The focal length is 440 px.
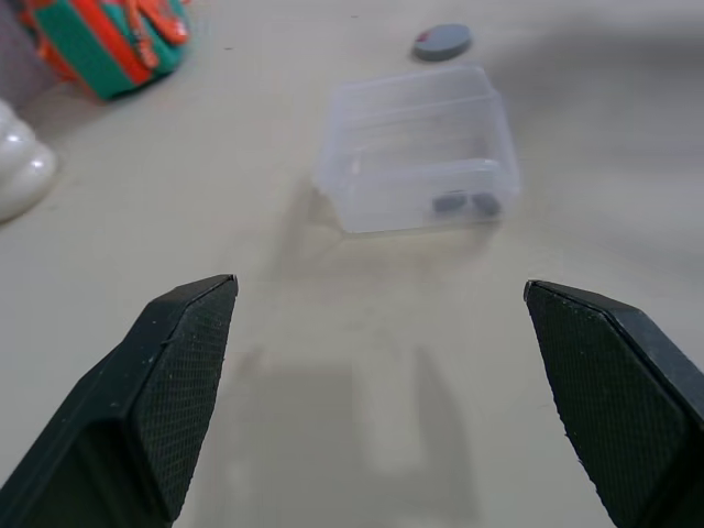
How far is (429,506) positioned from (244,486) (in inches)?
2.90

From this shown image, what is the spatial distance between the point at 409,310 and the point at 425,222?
5.7cm

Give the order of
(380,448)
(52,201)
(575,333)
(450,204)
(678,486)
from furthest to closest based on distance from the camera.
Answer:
(52,201) → (450,204) → (380,448) → (575,333) → (678,486)

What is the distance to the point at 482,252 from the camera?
22.4 cm

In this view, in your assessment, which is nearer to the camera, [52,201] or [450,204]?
[450,204]

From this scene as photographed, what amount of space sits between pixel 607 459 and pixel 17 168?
0.467 meters

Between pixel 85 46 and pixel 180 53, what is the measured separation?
0.318 feet

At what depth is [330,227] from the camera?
26.4cm

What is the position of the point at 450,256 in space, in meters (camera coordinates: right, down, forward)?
(0.052, -0.004, 0.227)

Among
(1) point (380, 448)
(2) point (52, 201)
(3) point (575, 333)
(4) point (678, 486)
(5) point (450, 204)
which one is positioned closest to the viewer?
(4) point (678, 486)

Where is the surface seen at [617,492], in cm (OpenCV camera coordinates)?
(4.3, 3.7, 7.0)

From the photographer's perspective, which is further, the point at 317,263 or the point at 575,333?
the point at 317,263

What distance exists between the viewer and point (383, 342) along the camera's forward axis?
0.673 feet

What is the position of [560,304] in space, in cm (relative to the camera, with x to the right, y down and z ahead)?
(4.3, 0.8, 8.9)

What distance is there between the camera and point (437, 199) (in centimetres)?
23.0

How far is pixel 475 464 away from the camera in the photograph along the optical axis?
15.8cm

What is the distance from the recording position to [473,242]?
229 mm

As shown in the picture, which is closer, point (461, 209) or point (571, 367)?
point (571, 367)

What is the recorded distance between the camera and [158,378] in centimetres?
6.4

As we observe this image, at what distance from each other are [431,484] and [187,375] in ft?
0.401

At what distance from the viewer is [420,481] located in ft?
0.532

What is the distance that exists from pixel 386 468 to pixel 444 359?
0.170 feet

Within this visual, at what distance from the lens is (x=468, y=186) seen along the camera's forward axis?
222mm
